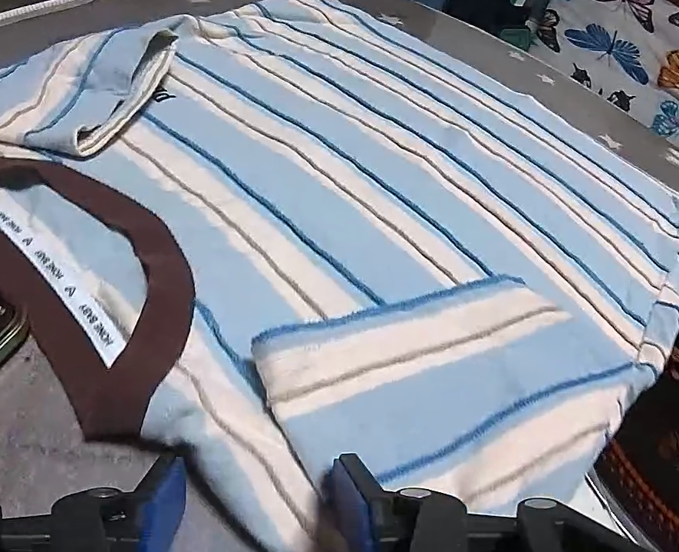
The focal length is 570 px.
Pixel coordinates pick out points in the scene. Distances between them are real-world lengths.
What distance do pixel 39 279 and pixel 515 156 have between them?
29.2 cm

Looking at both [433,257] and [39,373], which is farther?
[433,257]

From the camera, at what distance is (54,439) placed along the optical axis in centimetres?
16.1

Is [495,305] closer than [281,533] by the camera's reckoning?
No

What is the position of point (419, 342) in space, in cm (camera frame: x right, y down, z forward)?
(3.0, 2.5, 21.5)

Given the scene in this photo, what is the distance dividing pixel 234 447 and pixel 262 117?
0.695ft

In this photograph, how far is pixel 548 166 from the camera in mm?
366

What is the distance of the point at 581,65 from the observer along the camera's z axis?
1.454 meters

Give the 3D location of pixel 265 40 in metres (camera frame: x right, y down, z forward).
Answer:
(-0.051, -0.181, 0.412)

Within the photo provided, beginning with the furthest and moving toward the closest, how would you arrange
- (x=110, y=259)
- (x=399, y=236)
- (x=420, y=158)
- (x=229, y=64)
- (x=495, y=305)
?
(x=229, y=64), (x=420, y=158), (x=399, y=236), (x=495, y=305), (x=110, y=259)

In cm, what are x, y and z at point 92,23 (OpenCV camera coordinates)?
(-19.5, -21.4, 41.2)

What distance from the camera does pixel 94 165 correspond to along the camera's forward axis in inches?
10.06

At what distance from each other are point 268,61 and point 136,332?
0.262 metres

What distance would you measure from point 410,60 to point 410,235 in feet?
0.785

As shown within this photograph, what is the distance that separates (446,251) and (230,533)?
0.542 ft

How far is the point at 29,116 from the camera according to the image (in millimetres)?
271

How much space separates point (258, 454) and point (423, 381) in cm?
7.0

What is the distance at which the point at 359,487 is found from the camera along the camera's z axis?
0.371 feet

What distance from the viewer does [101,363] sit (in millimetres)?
180

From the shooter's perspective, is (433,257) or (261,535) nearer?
(261,535)

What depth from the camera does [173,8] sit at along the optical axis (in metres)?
0.462

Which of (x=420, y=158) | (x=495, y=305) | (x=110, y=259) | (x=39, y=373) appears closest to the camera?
(x=39, y=373)

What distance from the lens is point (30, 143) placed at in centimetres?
25.3
